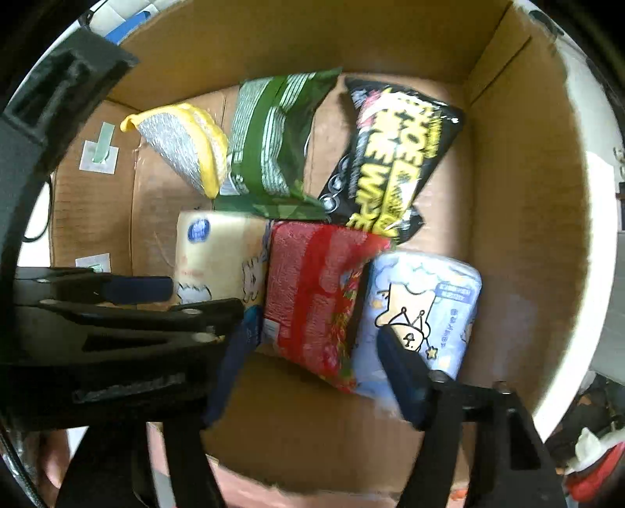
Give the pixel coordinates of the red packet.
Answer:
(313, 294)

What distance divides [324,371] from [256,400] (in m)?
0.058

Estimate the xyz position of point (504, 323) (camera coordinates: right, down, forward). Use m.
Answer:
(0.100, 0.030, 0.093)

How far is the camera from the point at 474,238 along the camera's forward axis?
0.130 m

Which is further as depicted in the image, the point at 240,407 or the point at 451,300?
the point at 240,407

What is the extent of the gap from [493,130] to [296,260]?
15.0 cm

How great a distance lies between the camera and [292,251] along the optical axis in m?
0.138

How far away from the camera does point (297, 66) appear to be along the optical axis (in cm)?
12.4

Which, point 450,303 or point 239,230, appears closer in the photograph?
point 450,303

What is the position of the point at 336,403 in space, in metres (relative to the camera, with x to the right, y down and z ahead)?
(0.018, 0.100, 0.153)

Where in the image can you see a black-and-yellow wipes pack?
(398,164)

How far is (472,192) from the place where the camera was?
126mm

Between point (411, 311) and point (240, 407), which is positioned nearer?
point (411, 311)

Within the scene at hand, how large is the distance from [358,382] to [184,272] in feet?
0.402

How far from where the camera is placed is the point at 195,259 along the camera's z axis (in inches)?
5.17

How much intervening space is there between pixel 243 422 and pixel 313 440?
46 mm

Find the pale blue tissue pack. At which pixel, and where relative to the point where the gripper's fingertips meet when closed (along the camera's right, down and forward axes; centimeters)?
(425, 308), offset (5.7, -1.4, -1.6)

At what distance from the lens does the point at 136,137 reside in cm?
17.7

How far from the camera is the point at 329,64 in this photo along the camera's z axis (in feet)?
0.393

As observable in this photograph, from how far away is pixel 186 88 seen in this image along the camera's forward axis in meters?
0.142
